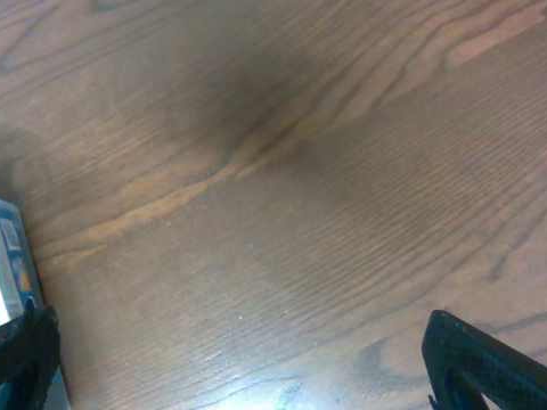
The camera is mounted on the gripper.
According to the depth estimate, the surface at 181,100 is 36.4 cm from the camera.
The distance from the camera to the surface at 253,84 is 36.4 cm.
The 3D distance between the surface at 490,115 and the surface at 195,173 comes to 27.2 cm.
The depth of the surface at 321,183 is 34.0 cm.
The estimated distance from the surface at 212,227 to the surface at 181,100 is 13.3 cm.
